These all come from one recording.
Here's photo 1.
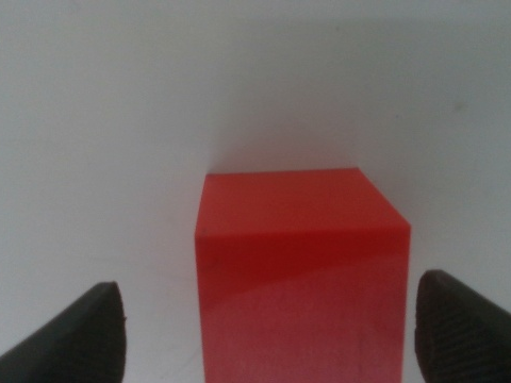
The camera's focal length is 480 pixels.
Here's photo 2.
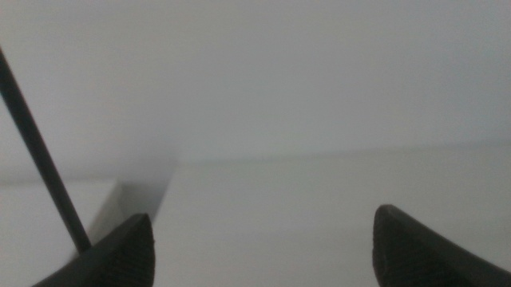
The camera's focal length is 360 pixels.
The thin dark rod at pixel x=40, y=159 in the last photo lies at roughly 42.4 cm from the camera.
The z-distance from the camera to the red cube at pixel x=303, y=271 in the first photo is 11.7 cm.
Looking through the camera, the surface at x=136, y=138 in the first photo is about 15.6 cm away.
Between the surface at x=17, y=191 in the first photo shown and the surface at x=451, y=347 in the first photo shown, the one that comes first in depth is the surface at x=451, y=347 in the first photo shown.
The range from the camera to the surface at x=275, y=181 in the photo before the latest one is 15.7 cm.
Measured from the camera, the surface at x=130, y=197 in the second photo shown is 73.7 cm away.
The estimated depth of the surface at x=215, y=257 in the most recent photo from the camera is 50.0 cm.
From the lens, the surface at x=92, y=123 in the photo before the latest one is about 15.4 cm away.
